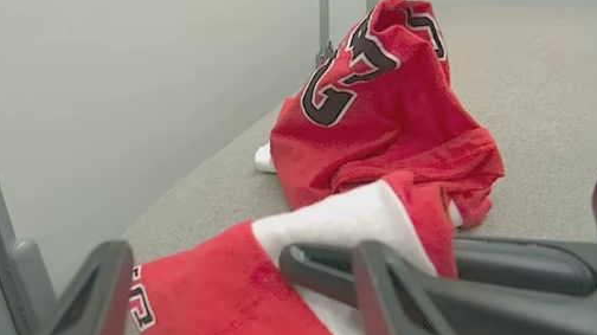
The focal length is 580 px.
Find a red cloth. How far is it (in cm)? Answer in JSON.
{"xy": [374, 120], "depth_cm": 42.7}
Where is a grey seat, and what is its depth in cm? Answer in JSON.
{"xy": [585, 84], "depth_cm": 64.8}
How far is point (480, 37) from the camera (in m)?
0.866
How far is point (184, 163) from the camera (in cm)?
102.5
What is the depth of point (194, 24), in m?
0.983
